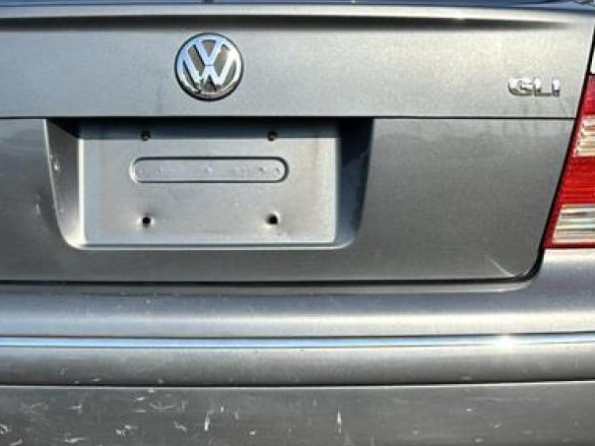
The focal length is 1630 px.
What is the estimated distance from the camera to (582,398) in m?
2.66

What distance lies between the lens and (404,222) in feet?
8.88

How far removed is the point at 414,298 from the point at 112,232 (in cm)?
50

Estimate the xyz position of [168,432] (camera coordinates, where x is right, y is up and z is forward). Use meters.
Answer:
(-0.20, -0.33, 2.59)

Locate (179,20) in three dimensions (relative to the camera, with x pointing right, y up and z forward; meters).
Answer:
(-0.19, 0.33, 2.67)

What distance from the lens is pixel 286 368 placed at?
2.59 metres

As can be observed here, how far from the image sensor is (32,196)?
2.66 meters

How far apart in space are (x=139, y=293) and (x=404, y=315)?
43cm

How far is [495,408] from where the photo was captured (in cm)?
263

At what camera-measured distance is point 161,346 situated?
2588 millimetres

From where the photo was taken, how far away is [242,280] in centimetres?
266

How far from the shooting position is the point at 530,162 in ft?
9.01

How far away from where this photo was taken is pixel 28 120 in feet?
8.71

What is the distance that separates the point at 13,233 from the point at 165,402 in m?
0.38

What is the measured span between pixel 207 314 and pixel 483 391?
1.50 ft

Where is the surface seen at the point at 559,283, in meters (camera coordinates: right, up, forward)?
(0.43, -0.10, 2.71)

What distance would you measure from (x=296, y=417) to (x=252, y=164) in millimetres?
420

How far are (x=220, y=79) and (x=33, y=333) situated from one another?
20.1 inches
